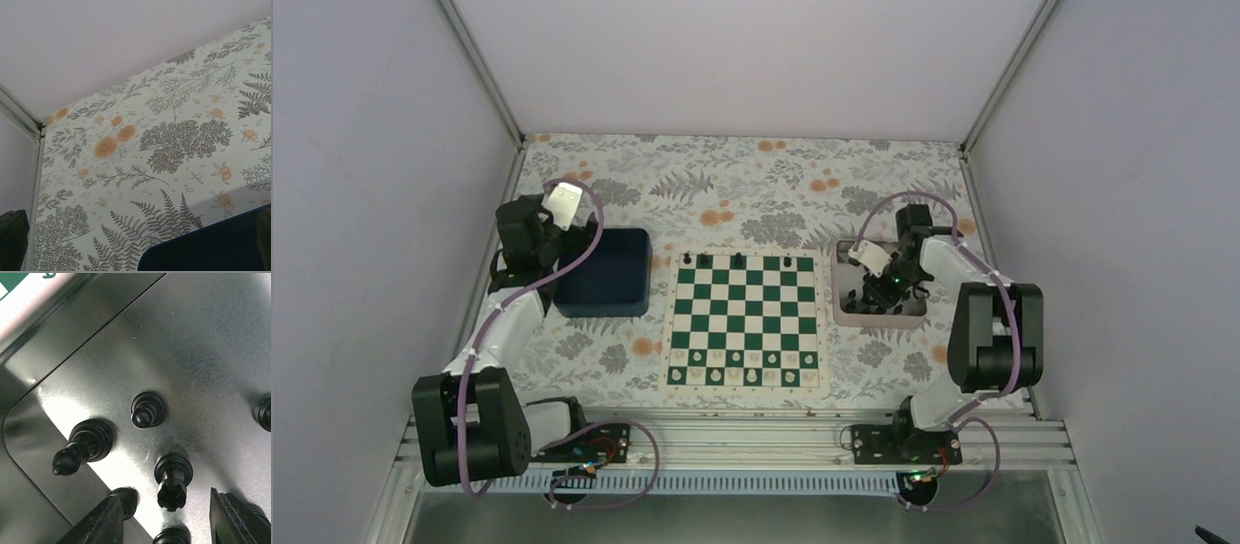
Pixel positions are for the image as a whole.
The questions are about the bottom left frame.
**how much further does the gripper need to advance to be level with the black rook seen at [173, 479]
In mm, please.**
11

